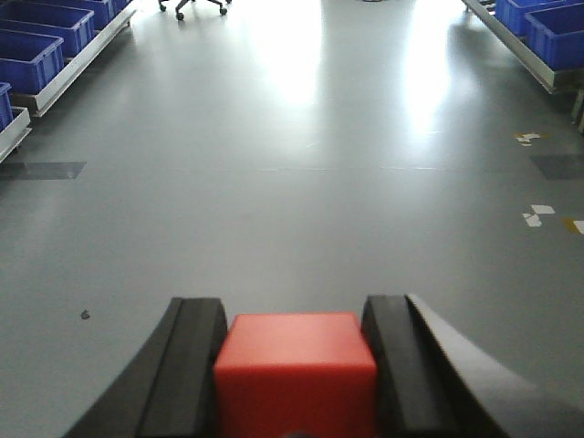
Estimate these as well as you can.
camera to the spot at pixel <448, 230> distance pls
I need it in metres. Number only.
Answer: 1.58
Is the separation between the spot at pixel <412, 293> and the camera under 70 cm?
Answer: no
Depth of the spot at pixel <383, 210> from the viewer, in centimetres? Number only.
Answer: 168
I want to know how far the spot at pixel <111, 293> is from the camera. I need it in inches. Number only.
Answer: 55
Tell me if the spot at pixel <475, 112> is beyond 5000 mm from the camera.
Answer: no
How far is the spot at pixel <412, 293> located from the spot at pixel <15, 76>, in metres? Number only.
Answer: 1.90
